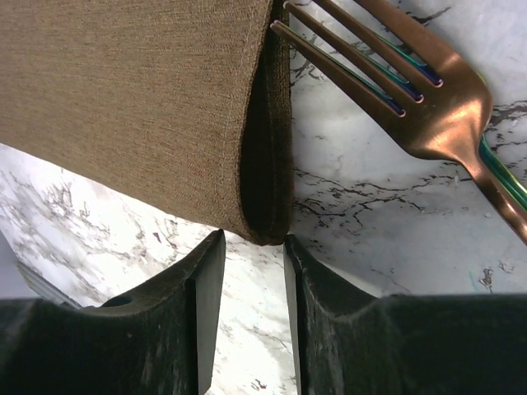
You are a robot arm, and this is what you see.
How much left-right adjustment before the fingers are lined up with the copper fork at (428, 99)? [mm] Roughly is fine. right 50 millimeters
